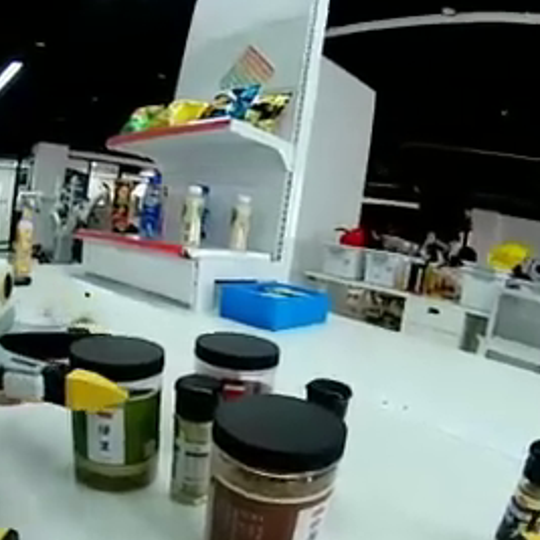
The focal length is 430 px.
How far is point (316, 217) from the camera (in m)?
3.246
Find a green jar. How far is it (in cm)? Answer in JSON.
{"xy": [114, 443], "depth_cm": 33.3}
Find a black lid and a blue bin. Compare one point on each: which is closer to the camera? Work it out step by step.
Black lid: at (276, 433), depth ≈ 24.3 cm
Blue bin: at (261, 304), depth ≈ 104.7 cm
Depths: 24.3 < 104.7
Closer to the camera: black lid
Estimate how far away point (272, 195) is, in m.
1.338
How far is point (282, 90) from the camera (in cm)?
128.8
